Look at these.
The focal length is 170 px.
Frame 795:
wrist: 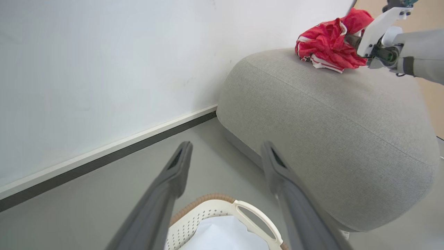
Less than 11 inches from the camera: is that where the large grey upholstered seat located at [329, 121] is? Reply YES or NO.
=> NO
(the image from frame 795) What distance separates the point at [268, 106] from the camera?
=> 17.6 inches
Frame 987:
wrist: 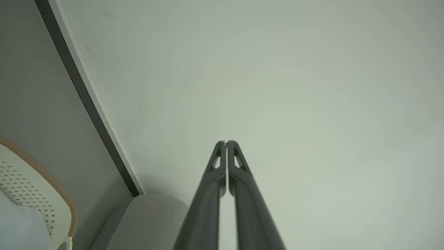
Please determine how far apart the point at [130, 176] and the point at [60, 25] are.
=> 23.5 inches
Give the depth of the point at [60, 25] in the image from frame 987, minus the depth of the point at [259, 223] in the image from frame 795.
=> 3.8 inches
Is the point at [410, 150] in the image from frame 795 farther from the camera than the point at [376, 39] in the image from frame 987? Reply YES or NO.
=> NO
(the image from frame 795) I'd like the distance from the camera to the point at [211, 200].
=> 13.8 inches
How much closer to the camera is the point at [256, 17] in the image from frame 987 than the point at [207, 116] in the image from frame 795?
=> 12.2 inches
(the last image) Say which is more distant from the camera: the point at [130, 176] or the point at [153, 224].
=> the point at [130, 176]
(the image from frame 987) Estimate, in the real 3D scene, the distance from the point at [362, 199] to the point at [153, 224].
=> 38.7 inches
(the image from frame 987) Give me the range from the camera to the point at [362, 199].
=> 32.7 inches
